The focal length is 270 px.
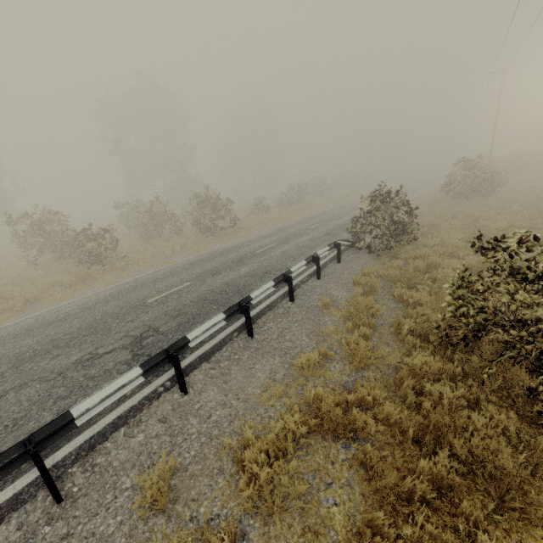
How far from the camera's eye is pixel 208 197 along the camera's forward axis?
21500 millimetres

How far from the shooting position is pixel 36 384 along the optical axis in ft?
17.6

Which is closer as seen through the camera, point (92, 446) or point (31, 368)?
point (92, 446)

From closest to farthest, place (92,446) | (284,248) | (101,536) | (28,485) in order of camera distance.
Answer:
(101,536) < (28,485) < (92,446) < (284,248)

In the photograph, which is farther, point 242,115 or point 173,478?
point 242,115

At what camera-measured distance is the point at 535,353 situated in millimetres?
3451

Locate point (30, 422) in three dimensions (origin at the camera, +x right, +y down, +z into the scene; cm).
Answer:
(-399, 249, 449)

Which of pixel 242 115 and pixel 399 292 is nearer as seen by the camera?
pixel 399 292

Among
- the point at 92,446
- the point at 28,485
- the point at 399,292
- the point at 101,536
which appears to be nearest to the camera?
the point at 101,536

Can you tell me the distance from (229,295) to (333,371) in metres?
4.44

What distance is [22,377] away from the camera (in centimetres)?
564

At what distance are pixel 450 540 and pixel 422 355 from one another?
2.77 m

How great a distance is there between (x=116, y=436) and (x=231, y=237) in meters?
15.8

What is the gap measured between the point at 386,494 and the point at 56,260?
2105 cm

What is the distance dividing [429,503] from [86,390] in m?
5.63

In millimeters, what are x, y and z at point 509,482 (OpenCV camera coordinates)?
(2669, 2365, 3045)

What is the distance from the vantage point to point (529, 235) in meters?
4.09

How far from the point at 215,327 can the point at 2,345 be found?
5.97m

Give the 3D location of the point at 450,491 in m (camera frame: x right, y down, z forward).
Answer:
(2.06, 2.54, 3.13)

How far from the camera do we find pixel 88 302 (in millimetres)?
9570

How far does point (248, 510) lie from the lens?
2.88 m

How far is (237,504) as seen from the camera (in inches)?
125
